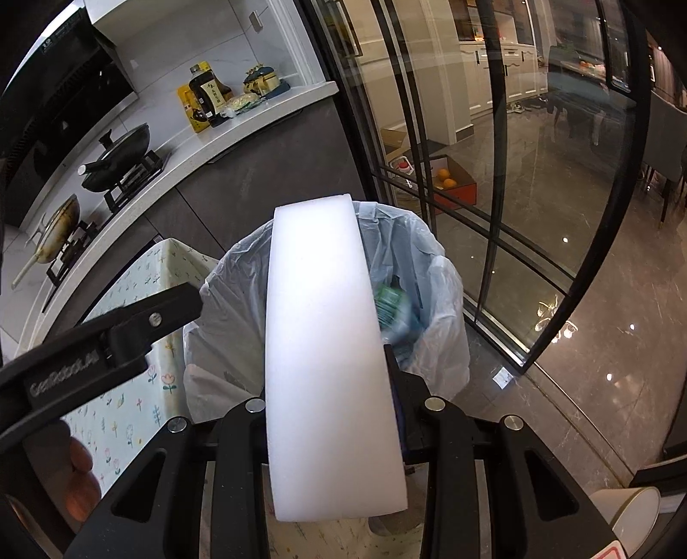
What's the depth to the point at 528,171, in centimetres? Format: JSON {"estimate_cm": 37.3}
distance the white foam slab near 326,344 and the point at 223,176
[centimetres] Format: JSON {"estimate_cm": 70.8}
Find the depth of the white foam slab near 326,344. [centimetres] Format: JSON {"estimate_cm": 8.0}
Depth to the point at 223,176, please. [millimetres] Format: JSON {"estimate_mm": 620}
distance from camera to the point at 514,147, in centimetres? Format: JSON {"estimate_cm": 36.4}
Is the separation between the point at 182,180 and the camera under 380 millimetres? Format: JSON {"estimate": false}
